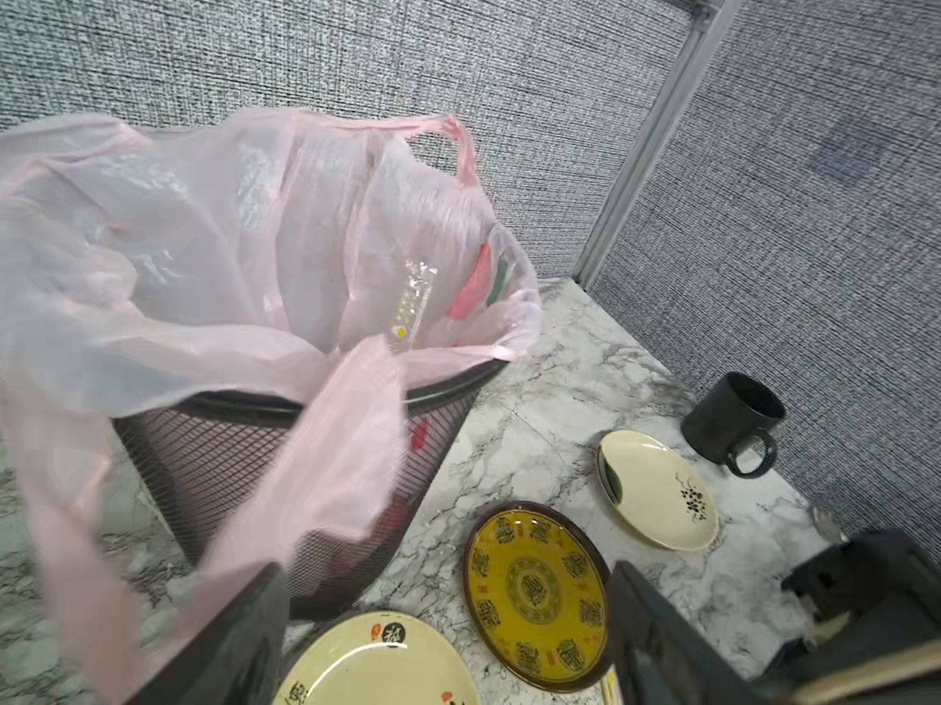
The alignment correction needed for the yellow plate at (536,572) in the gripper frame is 90mm to the right and 252mm down.
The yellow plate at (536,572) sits 375mm from the camera.
